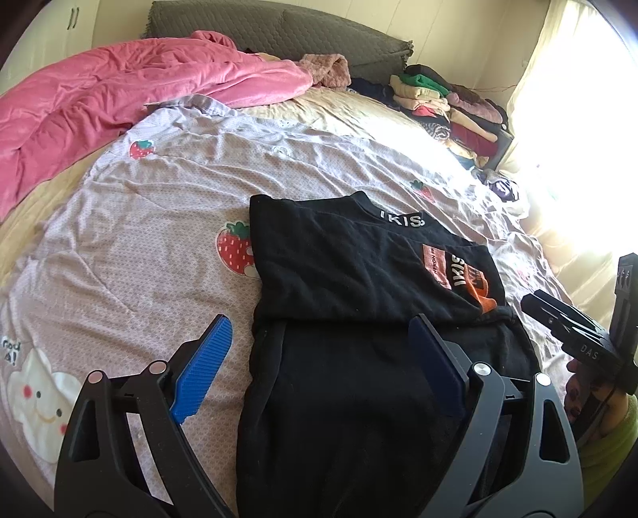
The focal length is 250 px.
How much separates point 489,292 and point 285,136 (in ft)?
1.575

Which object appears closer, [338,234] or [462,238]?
[338,234]

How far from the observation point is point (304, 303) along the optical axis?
0.671 feet

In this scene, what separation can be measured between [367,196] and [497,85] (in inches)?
98.02

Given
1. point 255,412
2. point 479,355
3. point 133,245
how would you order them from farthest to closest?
point 479,355 → point 133,245 → point 255,412

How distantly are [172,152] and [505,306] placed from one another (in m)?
0.608

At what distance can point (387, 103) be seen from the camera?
1447 mm

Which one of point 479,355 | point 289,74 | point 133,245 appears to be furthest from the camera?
point 289,74

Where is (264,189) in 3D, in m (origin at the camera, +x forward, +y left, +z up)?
(0.332, 0.076, 0.091)

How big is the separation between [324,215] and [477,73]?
9.443 ft

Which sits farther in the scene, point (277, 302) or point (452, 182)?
point (452, 182)

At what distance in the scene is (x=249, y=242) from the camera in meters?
0.267

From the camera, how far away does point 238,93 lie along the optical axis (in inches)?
23.83

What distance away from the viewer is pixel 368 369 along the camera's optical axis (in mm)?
195

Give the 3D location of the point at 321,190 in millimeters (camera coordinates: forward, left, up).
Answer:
(366, -5, 97)

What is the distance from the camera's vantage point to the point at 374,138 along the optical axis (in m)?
0.719

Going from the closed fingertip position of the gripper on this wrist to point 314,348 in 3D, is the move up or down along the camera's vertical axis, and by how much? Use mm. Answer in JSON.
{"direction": "down", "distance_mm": 44}

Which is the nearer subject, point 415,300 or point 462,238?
point 415,300

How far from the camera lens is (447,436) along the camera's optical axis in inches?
6.21

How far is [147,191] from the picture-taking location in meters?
0.267

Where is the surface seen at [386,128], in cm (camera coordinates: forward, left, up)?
(89.9, -28.3, 52.6)

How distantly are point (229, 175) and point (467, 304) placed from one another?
0.369 meters

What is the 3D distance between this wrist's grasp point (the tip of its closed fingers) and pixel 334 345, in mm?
87

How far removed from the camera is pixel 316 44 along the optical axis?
52.63 inches

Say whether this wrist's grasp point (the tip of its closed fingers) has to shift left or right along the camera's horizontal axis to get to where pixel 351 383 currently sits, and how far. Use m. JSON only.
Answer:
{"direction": "right", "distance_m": 0.026}

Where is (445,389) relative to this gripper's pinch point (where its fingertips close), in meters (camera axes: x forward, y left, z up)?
(-0.061, -0.046, -0.014)

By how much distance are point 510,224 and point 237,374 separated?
31.61 inches
